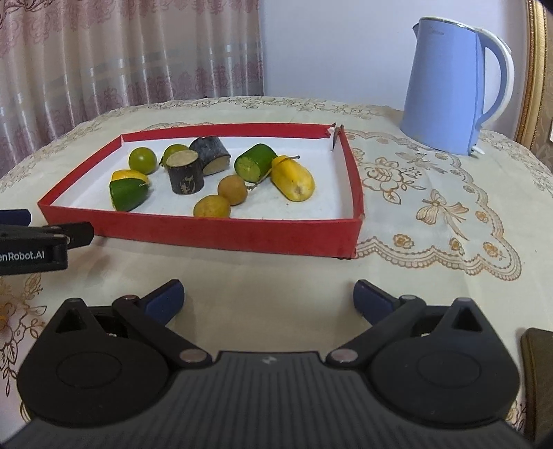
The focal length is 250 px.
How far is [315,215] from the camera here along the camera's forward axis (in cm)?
21.2

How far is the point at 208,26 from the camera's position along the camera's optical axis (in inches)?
36.65

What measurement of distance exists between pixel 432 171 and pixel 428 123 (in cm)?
12.8

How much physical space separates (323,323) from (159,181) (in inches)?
8.80

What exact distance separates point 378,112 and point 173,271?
52.1cm

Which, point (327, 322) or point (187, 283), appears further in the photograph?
point (187, 283)

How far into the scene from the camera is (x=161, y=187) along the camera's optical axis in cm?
25.8

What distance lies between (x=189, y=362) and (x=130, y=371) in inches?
0.59

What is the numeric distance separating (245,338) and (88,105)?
3.453 feet

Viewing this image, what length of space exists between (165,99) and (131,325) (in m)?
1.115

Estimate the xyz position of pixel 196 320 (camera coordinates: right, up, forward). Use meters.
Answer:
(-0.043, -0.060, 0.140)

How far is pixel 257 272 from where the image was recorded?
17.0 cm

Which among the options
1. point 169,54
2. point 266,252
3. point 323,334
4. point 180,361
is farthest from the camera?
point 169,54

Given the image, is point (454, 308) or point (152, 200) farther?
point (152, 200)

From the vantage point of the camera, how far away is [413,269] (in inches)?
6.39

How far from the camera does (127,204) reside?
0.216 metres

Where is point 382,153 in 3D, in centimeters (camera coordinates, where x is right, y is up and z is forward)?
(15.4, 8.9, 31.7)

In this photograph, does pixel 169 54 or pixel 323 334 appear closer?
pixel 323 334

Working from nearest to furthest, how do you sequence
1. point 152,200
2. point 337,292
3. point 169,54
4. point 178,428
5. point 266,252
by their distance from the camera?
point 178,428 < point 337,292 < point 266,252 < point 152,200 < point 169,54

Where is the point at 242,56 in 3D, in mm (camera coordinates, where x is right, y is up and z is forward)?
(-134, 844, 1139)

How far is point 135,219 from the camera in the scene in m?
0.173

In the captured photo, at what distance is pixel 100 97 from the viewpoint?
777 mm

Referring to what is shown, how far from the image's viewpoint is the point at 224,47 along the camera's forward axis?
1046 millimetres
